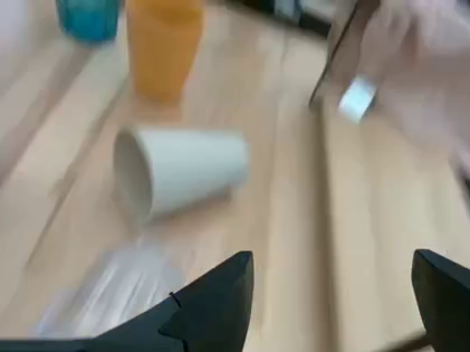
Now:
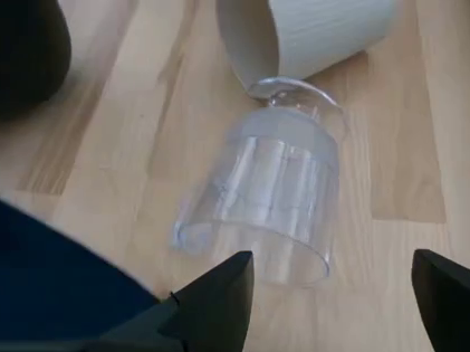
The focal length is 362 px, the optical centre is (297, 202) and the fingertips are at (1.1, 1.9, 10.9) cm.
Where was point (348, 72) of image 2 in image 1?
[213, 206]
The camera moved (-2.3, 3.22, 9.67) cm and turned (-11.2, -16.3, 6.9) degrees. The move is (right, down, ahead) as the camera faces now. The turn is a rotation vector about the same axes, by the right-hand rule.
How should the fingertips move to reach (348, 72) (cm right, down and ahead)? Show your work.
Match in image 1: (213, 206)
Lens distortion: small
Without the rotation = (213, 206) rotated by (11.2, 16.3, -6.9) degrees = (314, 139)
Shift in y = 139 - 72 = 67 px
Pixels from centre = 139 - 202 = -63 px
Depth = (focal length * move down - pixels from centre * move ahead) / shift = (362 * 3.22 - (-63) * 9.67) / 67 = (1165.64 - (-609.21)) / 67 = 1774.85 / 67 = 26.5 cm
Right of the camera = (x - centre x) * depth / focal length = (348 - 297) * 26.5 / 362 = 3.7 cm
Down from the camera = (y - centre y) * depth / focal length = (72 - 202) * 26.5 / 362 = -9.5 cm
From the fingertips = (right, down, depth) - fingertips = (3.7, -9.5, 26.5) - (1.1, 1.9, 10.9) = (2.6, -11.4, 15.6) cm
Between the fingers? no
